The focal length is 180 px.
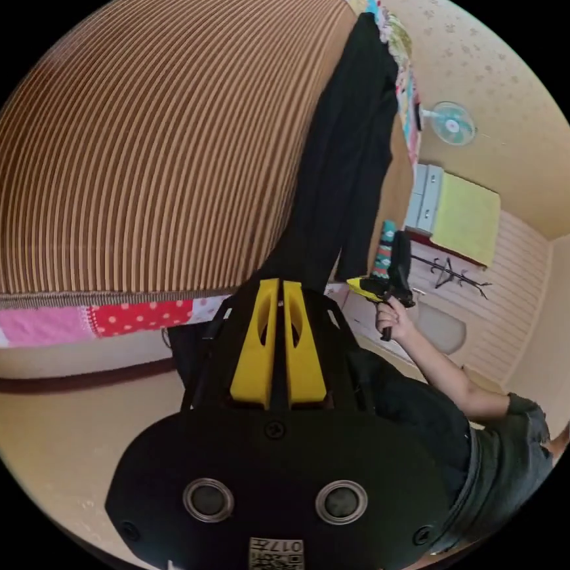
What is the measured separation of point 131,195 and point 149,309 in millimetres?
157

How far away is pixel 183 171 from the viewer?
18.3cm

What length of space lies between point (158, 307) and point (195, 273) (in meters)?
0.077

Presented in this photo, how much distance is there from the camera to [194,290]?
0.878ft

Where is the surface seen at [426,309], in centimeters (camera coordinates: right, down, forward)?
(206.0, 36.3, 220.6)

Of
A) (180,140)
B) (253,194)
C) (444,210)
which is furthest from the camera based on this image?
(444,210)

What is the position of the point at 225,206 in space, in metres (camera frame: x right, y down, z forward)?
(-0.087, -0.114, 0.245)

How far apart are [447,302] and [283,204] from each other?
283.0 cm

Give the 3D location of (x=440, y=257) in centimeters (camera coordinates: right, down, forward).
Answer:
(210.2, -37.3, 194.1)

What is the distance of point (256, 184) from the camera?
26.5 centimetres

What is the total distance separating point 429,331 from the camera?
2177 millimetres

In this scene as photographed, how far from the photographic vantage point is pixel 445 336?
6.636 ft

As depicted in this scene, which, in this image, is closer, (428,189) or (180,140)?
(180,140)

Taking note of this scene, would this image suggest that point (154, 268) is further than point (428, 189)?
No

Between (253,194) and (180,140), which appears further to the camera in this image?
(253,194)

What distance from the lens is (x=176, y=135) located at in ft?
0.506

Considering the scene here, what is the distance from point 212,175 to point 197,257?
0.389 feet

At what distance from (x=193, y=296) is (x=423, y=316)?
2968mm

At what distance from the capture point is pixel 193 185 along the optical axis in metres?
0.201

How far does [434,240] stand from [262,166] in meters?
2.445

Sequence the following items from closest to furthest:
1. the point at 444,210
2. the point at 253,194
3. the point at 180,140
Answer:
the point at 180,140 < the point at 253,194 < the point at 444,210

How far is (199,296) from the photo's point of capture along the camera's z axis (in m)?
0.278

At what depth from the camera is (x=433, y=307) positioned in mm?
2103
